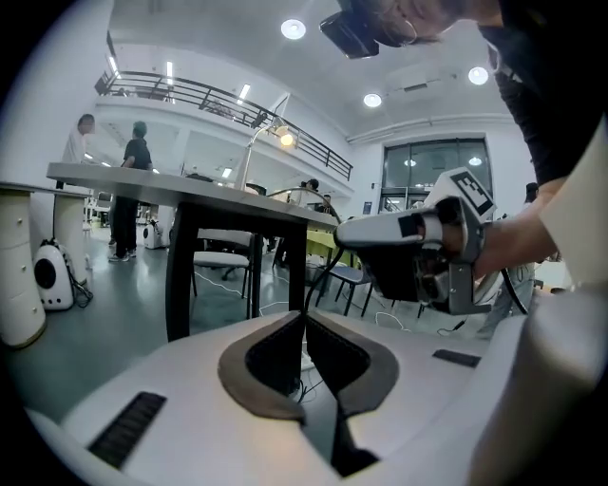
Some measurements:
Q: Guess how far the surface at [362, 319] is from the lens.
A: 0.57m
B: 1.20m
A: B: 1.20m
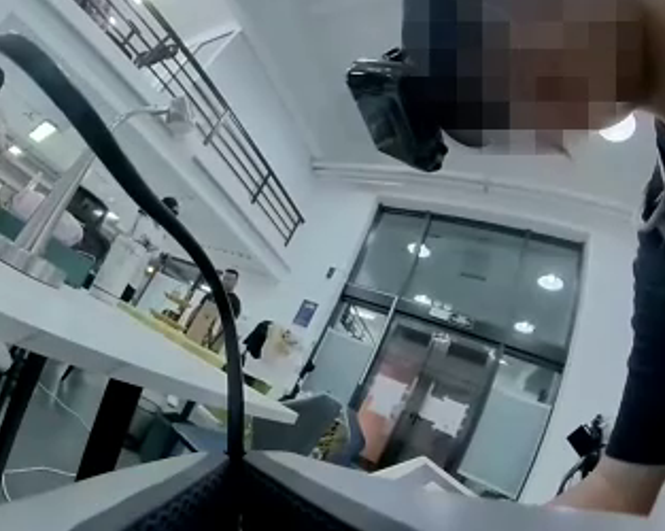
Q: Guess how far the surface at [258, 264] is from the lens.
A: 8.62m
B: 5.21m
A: B: 5.21m
